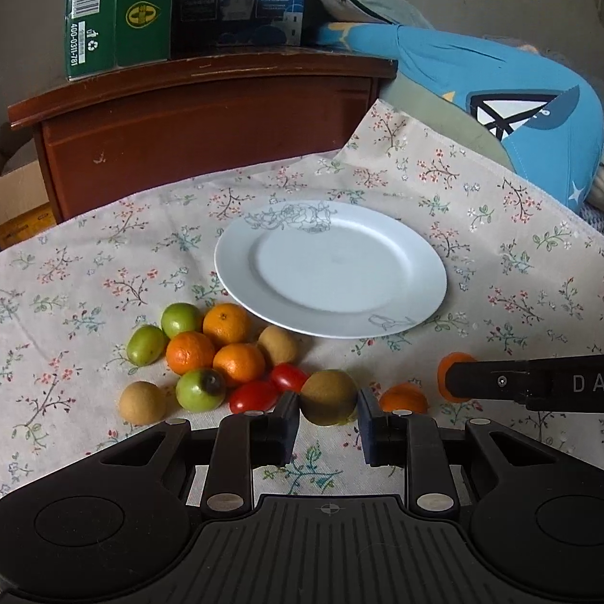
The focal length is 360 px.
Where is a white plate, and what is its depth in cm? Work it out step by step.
Location: (326, 269)
Edge pixels: (214, 253), (446, 286)
Size in pixels = √((446 − 214)² + (286 − 253)²) = 234 px
True size ≈ 20.3 cm
Distance from the camera = focal length × true size ÷ size in pixels = 360 × 20.3 ÷ 234 = 31.2 cm
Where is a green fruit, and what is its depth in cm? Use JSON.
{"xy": [147, 344], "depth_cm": 22.3}
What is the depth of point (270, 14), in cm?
45.2
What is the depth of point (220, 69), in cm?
31.3
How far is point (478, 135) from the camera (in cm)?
36.1
